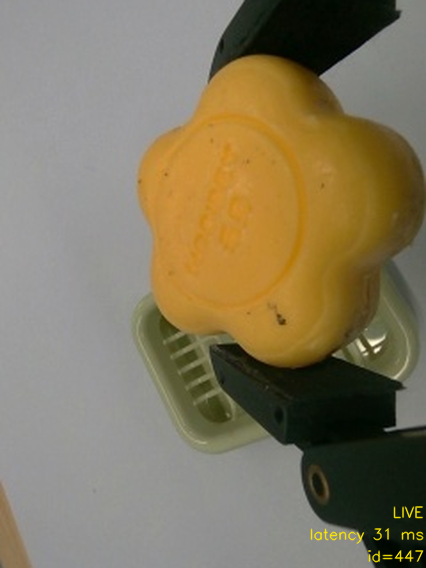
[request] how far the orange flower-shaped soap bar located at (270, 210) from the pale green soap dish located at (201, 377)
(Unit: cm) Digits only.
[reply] 15.2
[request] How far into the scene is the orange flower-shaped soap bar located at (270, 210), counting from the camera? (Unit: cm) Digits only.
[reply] 6.6
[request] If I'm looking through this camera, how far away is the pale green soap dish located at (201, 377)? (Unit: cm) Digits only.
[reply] 20.5
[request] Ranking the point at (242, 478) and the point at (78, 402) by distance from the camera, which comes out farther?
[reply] point at (78, 402)
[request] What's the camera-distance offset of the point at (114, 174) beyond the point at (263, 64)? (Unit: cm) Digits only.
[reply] 16.6
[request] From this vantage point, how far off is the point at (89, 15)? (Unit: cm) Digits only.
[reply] 23.2
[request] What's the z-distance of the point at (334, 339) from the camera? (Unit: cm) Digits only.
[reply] 7.0
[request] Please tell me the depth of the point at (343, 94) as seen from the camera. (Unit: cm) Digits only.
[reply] 17.8
